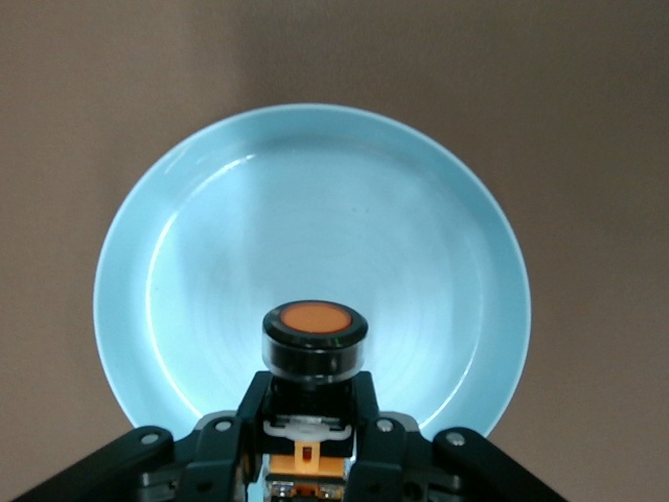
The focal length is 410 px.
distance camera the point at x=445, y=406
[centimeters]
19.0
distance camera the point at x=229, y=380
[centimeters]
19.2
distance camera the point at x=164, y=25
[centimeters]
16.6
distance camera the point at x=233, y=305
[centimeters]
18.4
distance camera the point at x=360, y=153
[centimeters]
16.8
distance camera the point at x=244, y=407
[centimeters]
13.1
